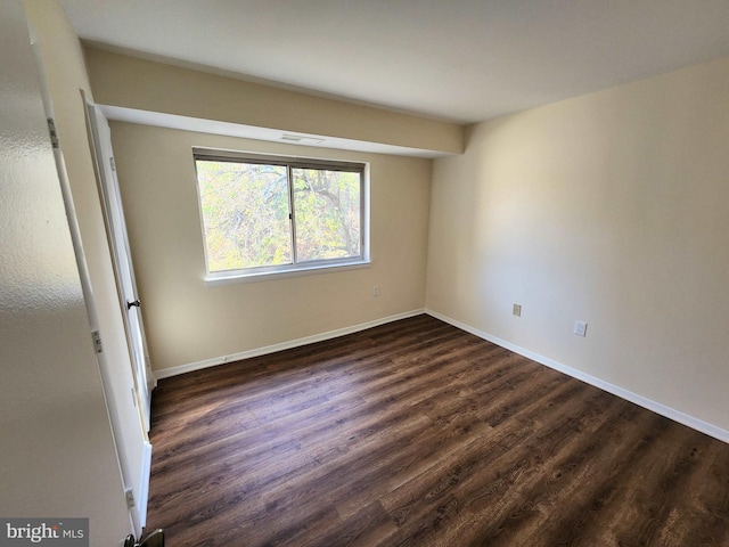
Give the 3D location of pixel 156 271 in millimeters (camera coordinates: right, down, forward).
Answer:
(-1676, -14, 2422)

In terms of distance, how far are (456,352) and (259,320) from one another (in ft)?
6.57

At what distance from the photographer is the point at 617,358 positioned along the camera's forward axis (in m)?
2.36

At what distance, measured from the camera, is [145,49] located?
1.72 meters

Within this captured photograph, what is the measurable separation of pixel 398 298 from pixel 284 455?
2422mm

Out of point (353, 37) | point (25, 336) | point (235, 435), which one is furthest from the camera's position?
point (235, 435)

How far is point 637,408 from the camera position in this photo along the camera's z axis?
7.29ft

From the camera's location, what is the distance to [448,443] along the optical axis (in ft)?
6.20

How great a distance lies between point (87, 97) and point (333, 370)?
2.43m

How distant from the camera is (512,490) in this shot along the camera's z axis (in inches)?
62.2

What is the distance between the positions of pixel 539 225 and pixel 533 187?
348mm

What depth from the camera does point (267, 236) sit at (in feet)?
9.68

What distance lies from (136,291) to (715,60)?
4.04m

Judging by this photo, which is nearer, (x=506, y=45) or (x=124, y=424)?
(x=124, y=424)

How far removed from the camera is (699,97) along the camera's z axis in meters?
1.84

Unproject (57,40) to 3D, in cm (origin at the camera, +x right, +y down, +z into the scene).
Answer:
(-123, -93, 120)

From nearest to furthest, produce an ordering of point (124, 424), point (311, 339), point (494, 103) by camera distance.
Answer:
point (124, 424), point (494, 103), point (311, 339)

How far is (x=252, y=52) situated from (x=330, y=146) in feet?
3.99

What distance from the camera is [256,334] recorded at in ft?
9.71

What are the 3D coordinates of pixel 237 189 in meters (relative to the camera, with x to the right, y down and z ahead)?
(-1.16, -0.77, 2.75)

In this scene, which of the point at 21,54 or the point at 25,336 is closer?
the point at 25,336

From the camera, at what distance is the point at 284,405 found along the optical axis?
7.43 ft

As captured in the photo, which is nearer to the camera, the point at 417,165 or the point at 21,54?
the point at 21,54
